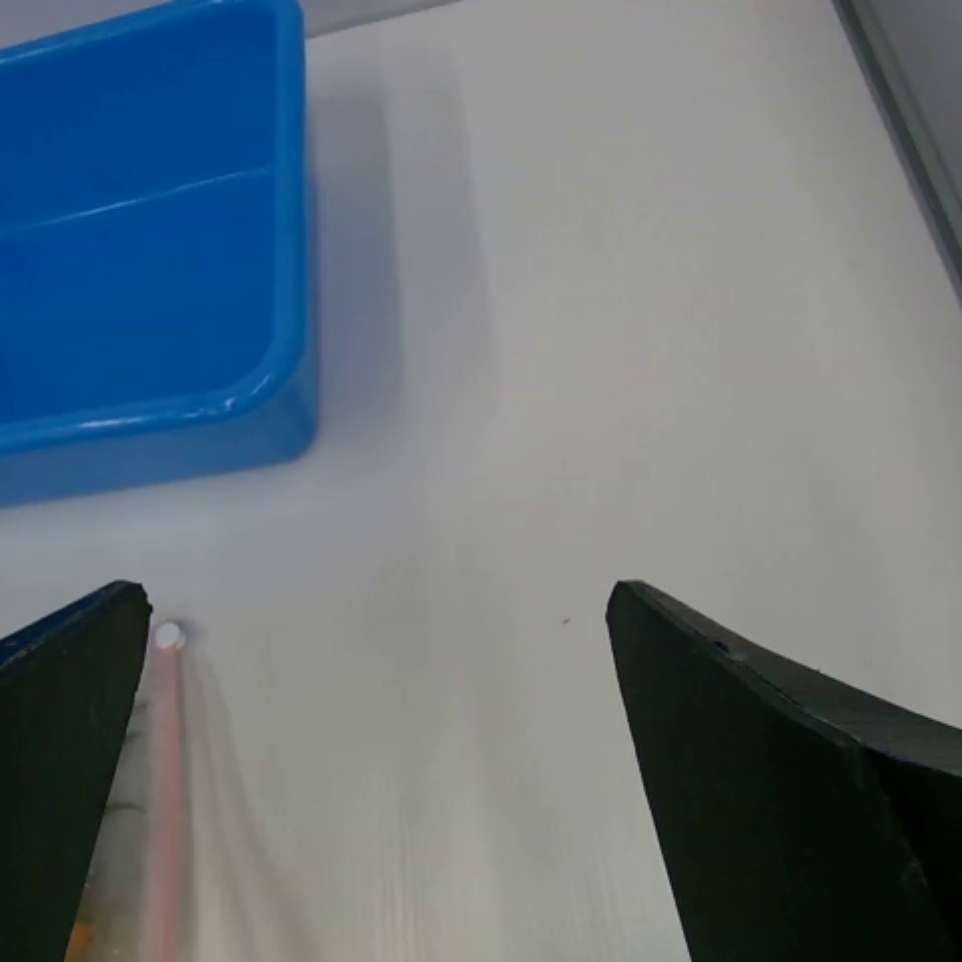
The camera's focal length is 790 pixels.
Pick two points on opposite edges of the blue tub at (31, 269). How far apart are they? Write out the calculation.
True size ≈ 29.5 cm
Edges: (20, 47), (37, 498)
Size in the image = √((37 - 20)² + (498 - 47)²) = 451 px
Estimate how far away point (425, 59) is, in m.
0.60
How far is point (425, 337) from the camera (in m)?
0.51
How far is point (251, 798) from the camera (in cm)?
41.8
